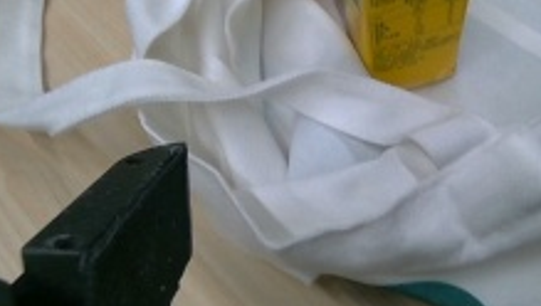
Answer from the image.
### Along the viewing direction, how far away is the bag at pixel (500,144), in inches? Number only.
6.3

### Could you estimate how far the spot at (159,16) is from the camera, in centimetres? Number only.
20.8

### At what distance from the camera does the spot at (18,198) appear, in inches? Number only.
9.3

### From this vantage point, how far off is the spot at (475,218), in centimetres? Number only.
16.0

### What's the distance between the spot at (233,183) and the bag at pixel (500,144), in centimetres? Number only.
9.7

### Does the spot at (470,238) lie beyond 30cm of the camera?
no

